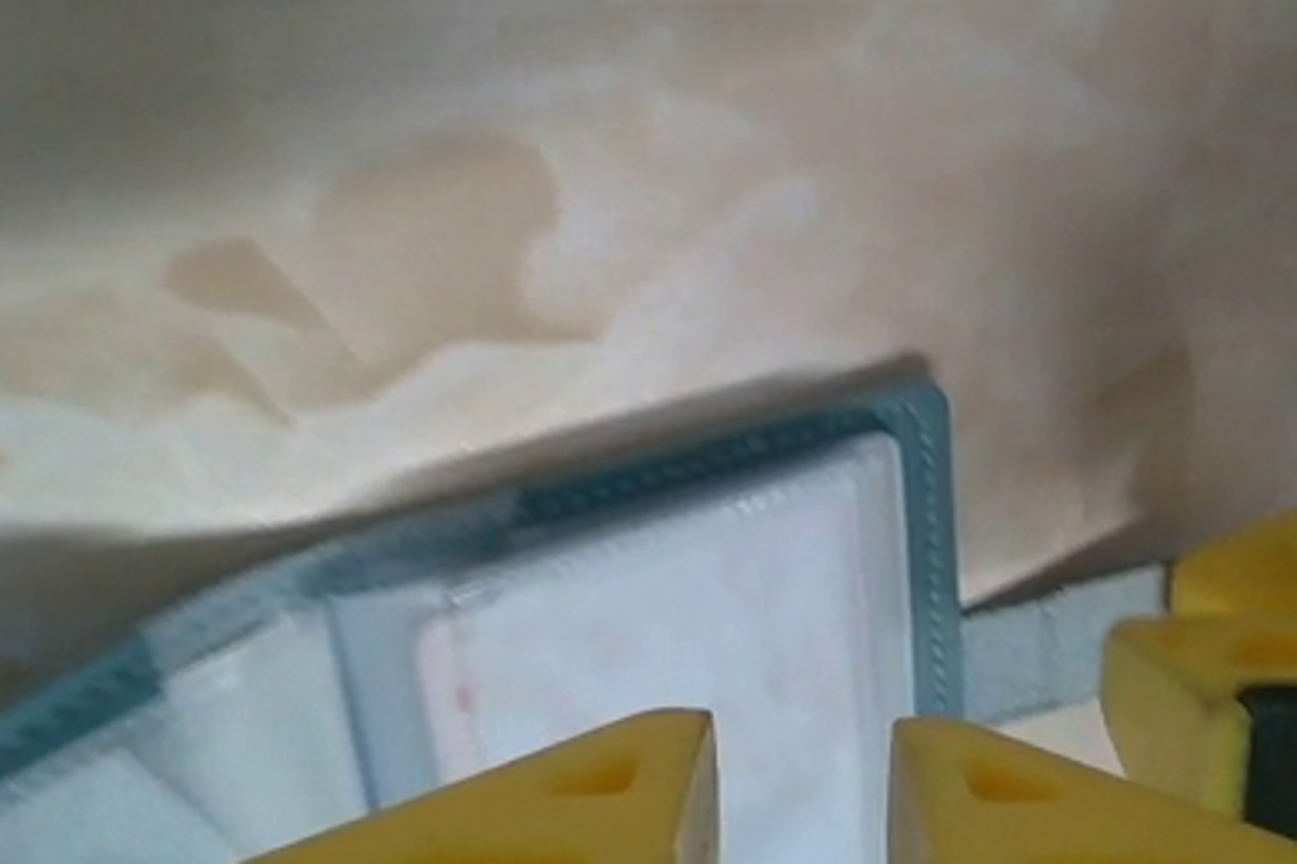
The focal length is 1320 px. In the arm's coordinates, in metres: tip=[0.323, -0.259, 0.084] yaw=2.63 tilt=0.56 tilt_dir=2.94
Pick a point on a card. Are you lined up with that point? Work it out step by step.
Card: at (651, 638)
Going straight down, the gripper lands at: (501, 448)
Offset right in the picture: about 0.013 m
Offset up in the picture: about -0.023 m
Picture right, in the arm's axes = (cos(yaw), sin(yaw)) = (cos(2.63), sin(2.63)) = (-0.872, 0.490)
Picture up, in the arm's axes = (-sin(yaw), cos(yaw)) = (-0.490, -0.872)
Move = offset right * picture right + offset up * picture up = 0.013 * (-0.872, 0.490) + (-0.023) * (-0.490, -0.872) = (0.000, 0.026) m
Goal = tip + move = (0.323, -0.259) + (0.000, 0.026) = (0.323, -0.233) m
Length of the move = sqrt(0.000^2 + 0.026^2) = 0.026 m
Lined up (within 0.02 m)? 0.026 >= 0.02, so no
